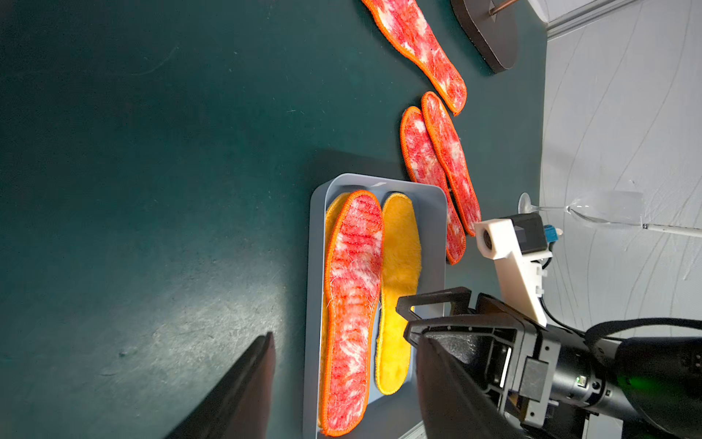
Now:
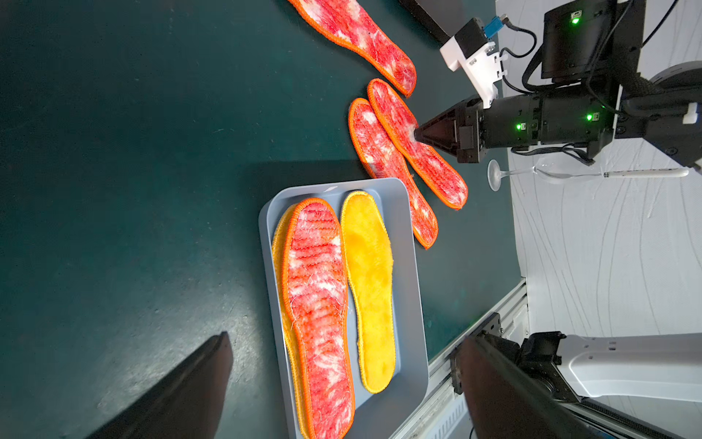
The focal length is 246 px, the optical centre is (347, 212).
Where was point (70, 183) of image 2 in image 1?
[169, 130]
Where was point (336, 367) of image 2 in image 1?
[358, 357]
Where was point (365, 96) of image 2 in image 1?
[419, 105]
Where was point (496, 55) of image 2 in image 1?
moved
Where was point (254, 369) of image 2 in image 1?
[283, 339]
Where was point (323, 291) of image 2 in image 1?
[359, 279]
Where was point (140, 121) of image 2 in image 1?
[231, 88]
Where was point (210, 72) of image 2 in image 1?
[293, 58]
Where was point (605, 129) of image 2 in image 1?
moved
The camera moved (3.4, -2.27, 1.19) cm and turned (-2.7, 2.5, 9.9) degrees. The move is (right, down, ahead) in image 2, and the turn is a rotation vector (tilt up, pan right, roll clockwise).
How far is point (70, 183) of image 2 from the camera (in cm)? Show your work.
Match in image 1: (169, 130)
Lens distortion: small
Corrected for the turn = (169, 130) rotated by (2.7, -2.5, -9.9) degrees = (136, 148)
Parallax in x = 136 − 70 = 66 px
Pixels from centre = 136 − 347 = -211 px
Depth = (focal length × move right − pixels from centre × move ahead) ÷ parallax = (246 × 3.4 − (-211) × 1.19) ÷ 66 = (836.4 − (-251.09)) ÷ 66 = 1087.49 ÷ 66 = 16.5 cm
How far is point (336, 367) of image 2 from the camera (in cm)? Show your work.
Match in image 1: (358, 357)
Lens distortion: small, but non-square pixels can throw off triangulation
Depth ≈ 25.2 cm
